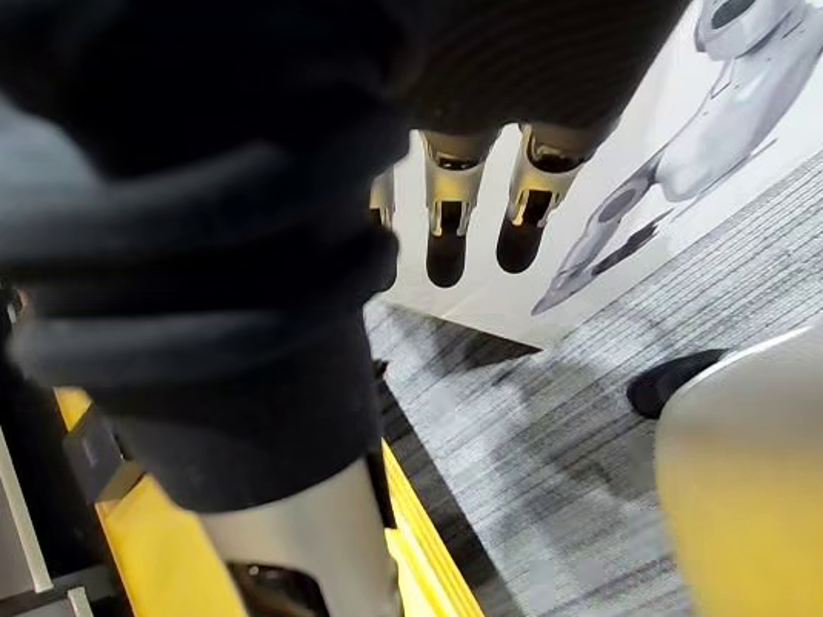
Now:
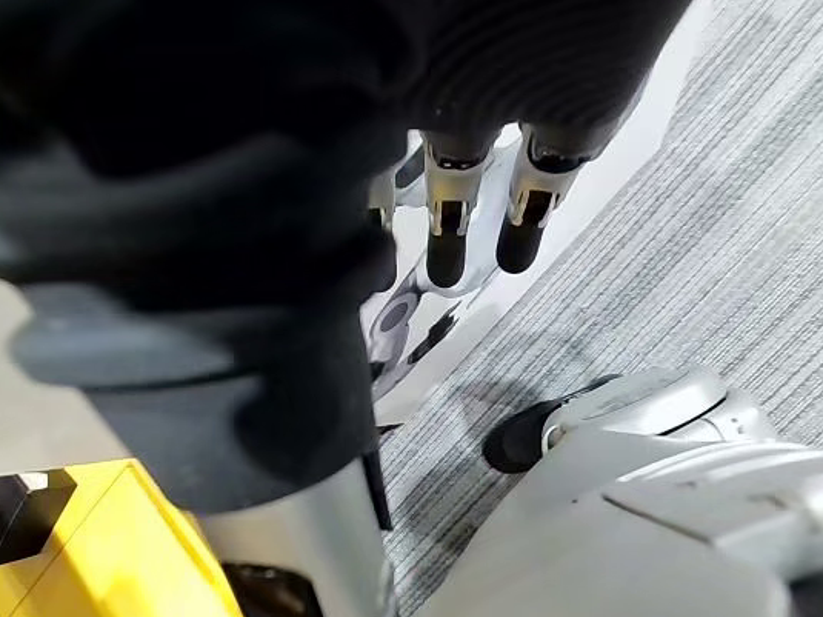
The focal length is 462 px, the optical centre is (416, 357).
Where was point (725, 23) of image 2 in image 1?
out of view
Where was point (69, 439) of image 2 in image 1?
hidden
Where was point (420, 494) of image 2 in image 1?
[547, 424]
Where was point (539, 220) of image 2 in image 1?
on the gripper
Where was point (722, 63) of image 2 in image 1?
out of view
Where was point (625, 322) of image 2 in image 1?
out of view
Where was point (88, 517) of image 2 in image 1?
hidden
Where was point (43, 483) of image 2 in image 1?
hidden
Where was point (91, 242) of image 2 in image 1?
on the gripper
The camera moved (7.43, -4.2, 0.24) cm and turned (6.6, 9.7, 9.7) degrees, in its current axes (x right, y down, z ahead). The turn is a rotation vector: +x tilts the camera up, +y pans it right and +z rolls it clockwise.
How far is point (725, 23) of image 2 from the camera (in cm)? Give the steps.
Same point in image 1: out of view, so can't triangulate
Depth ~ 47.5 cm
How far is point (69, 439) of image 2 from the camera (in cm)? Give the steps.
Same point in image 1: hidden, so can't triangulate
Depth ~ 15.8 cm
